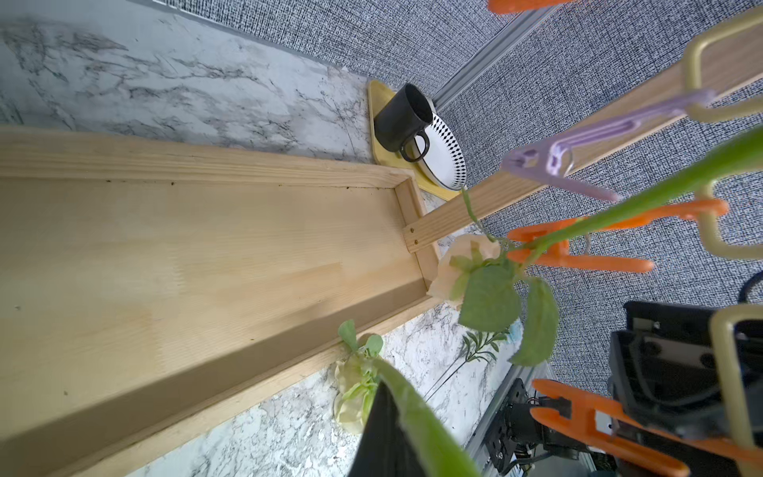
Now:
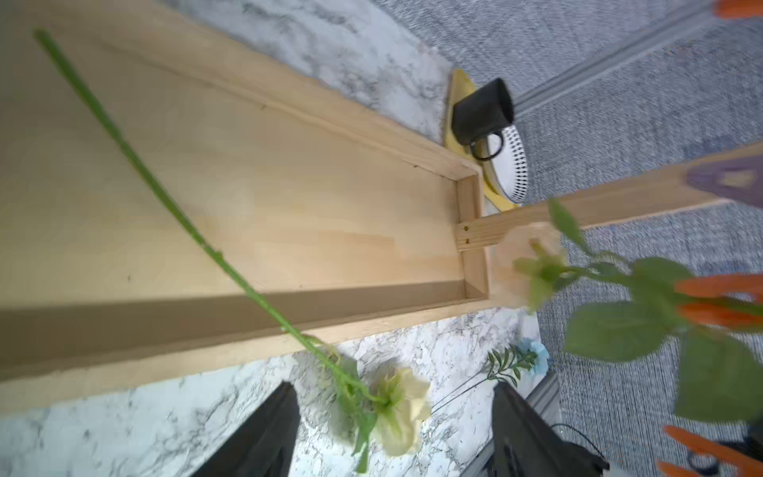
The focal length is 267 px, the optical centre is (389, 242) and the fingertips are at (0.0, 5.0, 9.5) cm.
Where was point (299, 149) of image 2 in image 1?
[221, 211]
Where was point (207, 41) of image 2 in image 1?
[89, 145]
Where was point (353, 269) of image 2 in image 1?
[304, 306]
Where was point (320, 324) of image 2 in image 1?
[279, 369]
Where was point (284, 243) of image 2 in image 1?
[224, 305]
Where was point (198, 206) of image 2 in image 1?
[122, 301]
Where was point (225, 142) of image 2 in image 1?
[138, 230]
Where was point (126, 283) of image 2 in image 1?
[64, 398]
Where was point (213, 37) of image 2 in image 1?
[93, 140]
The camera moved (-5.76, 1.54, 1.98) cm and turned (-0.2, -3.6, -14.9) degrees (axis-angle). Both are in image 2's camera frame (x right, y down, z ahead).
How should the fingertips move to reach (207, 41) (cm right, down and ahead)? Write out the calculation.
Same point in image 1: (89, 145)
Lens distortion: small
Without the rotation = (89, 145) rotated by (0.2, 3.6, 14.9) degrees = (156, 82)
Shift in x = 156 - 207 = -51 px
Pixels from centre = 156 - 389 = -233 px
Depth = (focal length × move right - pixels from centre × move ahead) / shift = (267 × (-5.76) - (-233) × 1.98) / (-51) = (-1537.92 - (-461.34)) / (-51) = -1076.58 / (-51) = 21.1 cm
Right of the camera ≈ -14.4 cm
Down from the camera ≈ -15.0 cm
Offset = (right, down, depth) - fingertips = (-14.4, -15.0, 21.1) - (0.0, 5.0, 9.5) = (-14.4, -20.0, 11.6) cm
Between the fingers? no
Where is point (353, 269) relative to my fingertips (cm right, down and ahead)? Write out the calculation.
Same point in image 1: (304, 306)
Lens distortion: small
Without the rotation = (304, 306) rotated by (0.2, 3.6, 14.9) degrees = (309, 282)
Shift in x = 309 - 353 = -44 px
Pixels from centre = 309 - 389 = -80 px
Depth = (focal length × move right - pixels from centre × move ahead) / shift = (267 × (-5.76) - (-80) × 1.98) / (-44) = (-1537.92 - (-158.4)) / (-44) = -1379.52 / (-44) = 31.4 cm
Right of the camera ≈ -4.3 cm
Down from the camera ≈ 2.9 cm
Offset = (right, down, depth) - fingertips = (-4.3, 2.9, 31.4) - (0.0, 5.0, 9.5) = (-4.3, -2.1, 21.9) cm
Between the fingers? no
